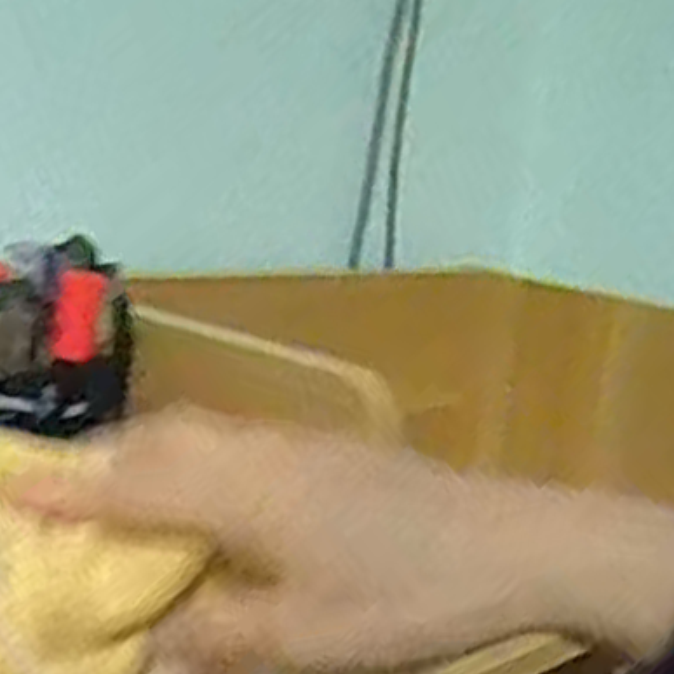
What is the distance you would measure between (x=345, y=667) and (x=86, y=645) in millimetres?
71

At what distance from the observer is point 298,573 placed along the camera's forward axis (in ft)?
1.089

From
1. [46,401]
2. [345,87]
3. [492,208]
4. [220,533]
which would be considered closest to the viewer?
[220,533]

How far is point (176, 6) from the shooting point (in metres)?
0.798

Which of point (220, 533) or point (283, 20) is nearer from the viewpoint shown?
point (220, 533)

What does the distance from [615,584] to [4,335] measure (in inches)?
9.57

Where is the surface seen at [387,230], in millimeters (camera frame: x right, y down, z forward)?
(29, -60, 756)

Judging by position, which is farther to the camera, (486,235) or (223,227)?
(486,235)

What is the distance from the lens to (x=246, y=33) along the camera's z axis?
0.776m

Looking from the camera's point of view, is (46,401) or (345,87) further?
(345,87)

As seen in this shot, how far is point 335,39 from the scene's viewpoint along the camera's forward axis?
743 millimetres

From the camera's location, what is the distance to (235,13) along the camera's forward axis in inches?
30.68

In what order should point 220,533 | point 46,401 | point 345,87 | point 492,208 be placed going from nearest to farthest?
1. point 220,533
2. point 46,401
3. point 345,87
4. point 492,208

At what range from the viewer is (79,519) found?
0.361 meters

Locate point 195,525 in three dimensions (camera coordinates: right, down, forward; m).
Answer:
(-0.038, 0.050, 0.349)

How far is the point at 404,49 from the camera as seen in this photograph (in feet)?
2.432

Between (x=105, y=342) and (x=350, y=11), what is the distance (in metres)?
0.323

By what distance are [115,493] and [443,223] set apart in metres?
0.581

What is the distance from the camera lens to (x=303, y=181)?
766 millimetres

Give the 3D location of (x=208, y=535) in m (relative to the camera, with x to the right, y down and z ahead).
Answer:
(-0.034, 0.052, 0.347)

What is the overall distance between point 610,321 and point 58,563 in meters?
0.436

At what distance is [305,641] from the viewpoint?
328 millimetres

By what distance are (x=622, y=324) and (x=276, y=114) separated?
0.757 feet
